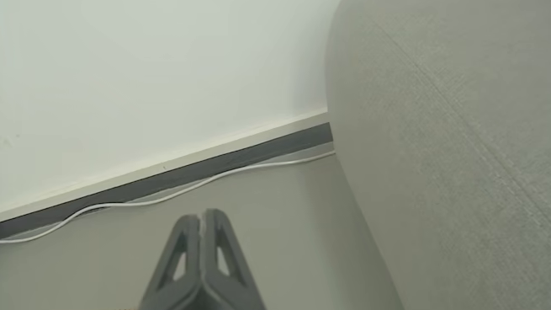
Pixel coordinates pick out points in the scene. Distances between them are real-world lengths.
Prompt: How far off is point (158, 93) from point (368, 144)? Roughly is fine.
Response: 39 centimeters.

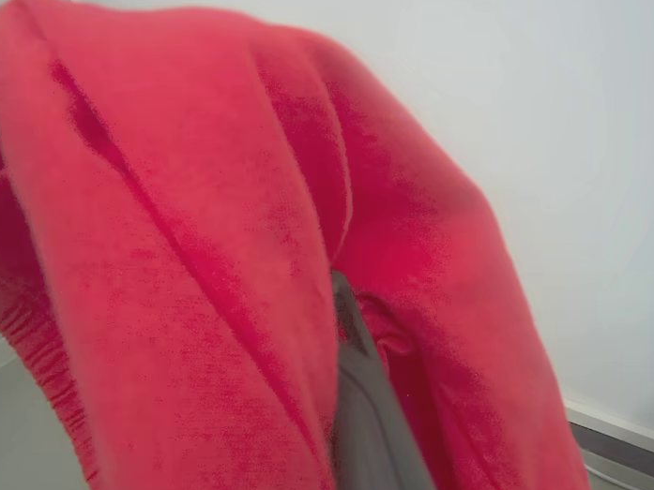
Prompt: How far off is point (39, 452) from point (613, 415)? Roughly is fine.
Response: 75 centimeters.

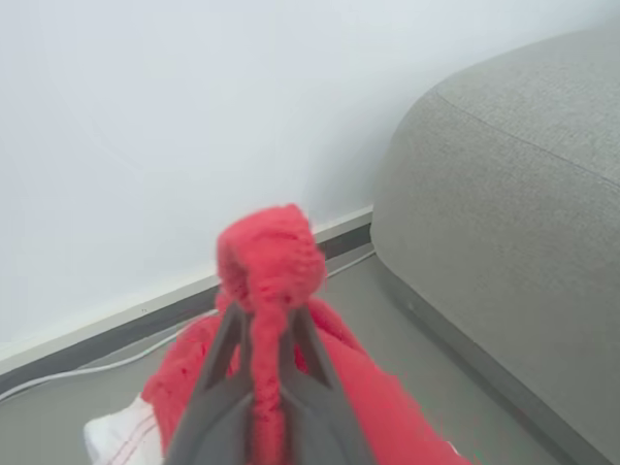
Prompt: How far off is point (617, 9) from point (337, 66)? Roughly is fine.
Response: 56 centimeters.

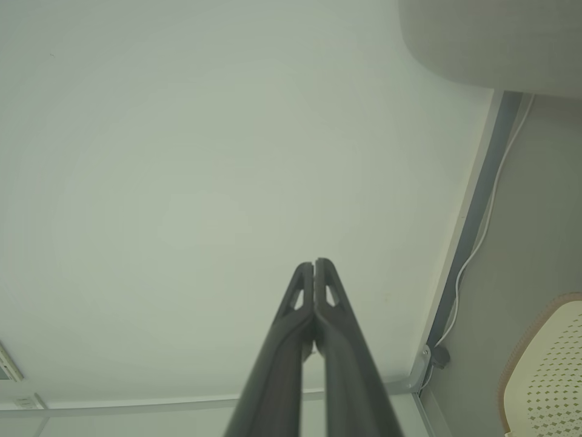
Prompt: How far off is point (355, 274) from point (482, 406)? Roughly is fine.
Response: 44 centimeters.

